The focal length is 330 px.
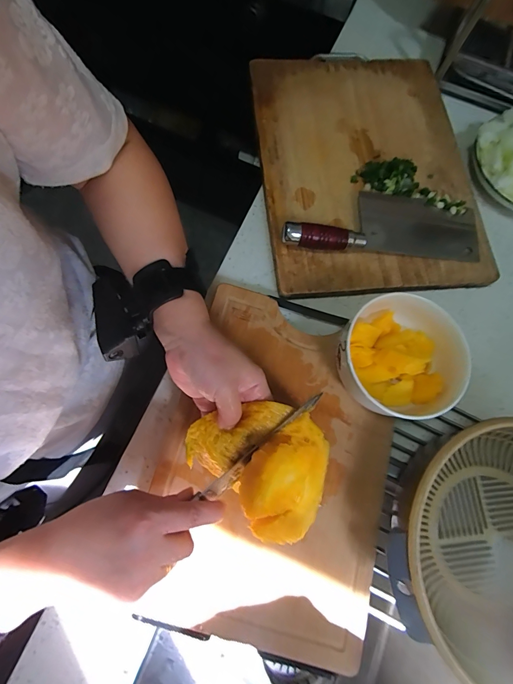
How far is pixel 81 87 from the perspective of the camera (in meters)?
0.210

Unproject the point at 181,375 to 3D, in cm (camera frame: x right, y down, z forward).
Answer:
(-6.3, 2.7, 27.8)

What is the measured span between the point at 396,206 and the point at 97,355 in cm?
42.8

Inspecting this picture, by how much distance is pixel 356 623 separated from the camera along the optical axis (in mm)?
337

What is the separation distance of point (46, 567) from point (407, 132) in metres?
0.656

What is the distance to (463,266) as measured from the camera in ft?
1.448

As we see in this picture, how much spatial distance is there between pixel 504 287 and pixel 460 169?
0.611 ft

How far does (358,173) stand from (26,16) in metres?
0.407

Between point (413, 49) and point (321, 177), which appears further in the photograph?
point (413, 49)

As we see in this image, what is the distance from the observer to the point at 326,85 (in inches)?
19.98

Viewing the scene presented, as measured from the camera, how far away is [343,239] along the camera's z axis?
41.0 cm

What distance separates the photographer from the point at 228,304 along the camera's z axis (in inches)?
15.50

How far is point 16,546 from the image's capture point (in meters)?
0.242

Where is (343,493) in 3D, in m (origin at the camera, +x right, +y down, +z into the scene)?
(0.092, 0.158, 0.361)

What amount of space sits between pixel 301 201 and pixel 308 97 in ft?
0.659

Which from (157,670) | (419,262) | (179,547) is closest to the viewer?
(179,547)

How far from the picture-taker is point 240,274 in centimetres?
43.5

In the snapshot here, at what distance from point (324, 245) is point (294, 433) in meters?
0.246

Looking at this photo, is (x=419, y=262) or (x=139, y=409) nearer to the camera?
(x=419, y=262)

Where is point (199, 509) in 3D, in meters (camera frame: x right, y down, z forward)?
(-0.044, 0.127, 0.260)

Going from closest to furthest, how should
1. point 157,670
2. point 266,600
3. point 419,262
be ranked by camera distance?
point 266,600 → point 419,262 → point 157,670

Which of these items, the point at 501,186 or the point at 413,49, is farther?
the point at 413,49

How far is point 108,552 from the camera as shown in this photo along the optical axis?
0.237 metres
